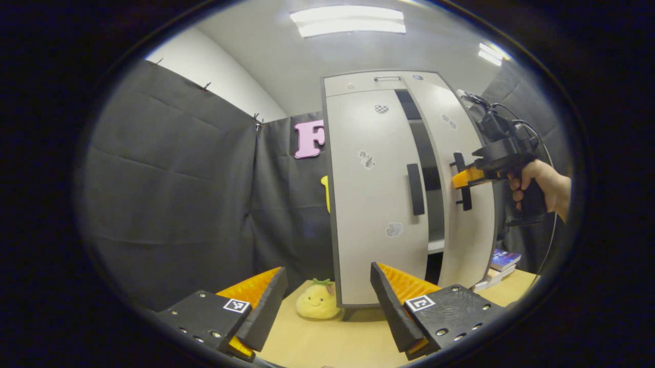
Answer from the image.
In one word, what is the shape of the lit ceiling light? Rectangular
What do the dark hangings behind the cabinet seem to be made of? They seem to be made of fabric.
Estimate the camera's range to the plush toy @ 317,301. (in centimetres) 51.1 centimeters.
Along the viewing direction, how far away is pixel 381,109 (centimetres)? 50.0 centimeters.
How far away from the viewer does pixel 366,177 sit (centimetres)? 47.6 centimeters.
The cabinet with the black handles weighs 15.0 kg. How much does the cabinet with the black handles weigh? The cabinet weighs 15.0 kg.
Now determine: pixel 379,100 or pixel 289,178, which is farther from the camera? Pixel 289,178.
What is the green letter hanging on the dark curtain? The letter is pink, an F.
